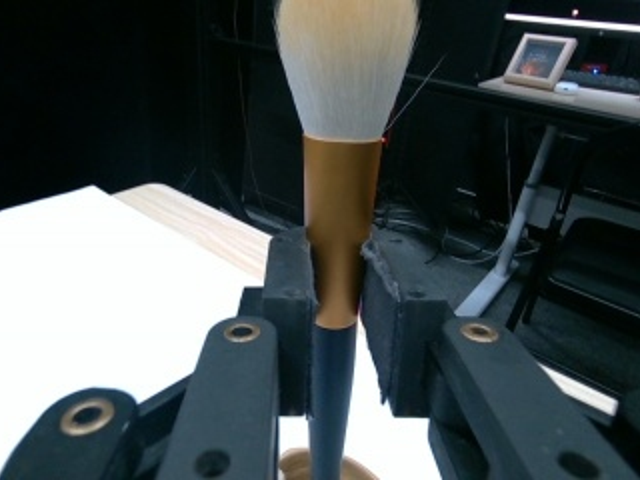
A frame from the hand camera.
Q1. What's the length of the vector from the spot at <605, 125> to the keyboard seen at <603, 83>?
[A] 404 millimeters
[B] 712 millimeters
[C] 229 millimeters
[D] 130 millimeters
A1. [A]

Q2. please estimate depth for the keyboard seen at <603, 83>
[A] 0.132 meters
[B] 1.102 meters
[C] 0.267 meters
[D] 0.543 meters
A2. [B]

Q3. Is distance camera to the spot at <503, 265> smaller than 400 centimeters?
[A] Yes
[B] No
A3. [A]

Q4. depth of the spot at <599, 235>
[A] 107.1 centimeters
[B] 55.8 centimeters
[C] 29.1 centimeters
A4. [A]

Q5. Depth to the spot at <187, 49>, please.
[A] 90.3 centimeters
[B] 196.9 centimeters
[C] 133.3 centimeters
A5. [C]

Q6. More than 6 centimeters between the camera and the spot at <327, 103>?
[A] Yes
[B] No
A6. [A]

